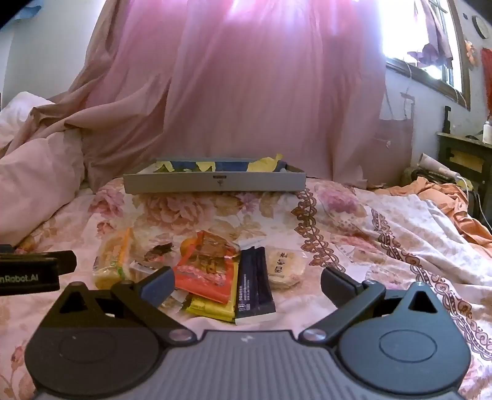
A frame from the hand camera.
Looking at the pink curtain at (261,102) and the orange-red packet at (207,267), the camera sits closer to the orange-red packet.
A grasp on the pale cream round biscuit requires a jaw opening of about 5.7cm.
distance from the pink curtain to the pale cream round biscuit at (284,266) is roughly 51.9cm
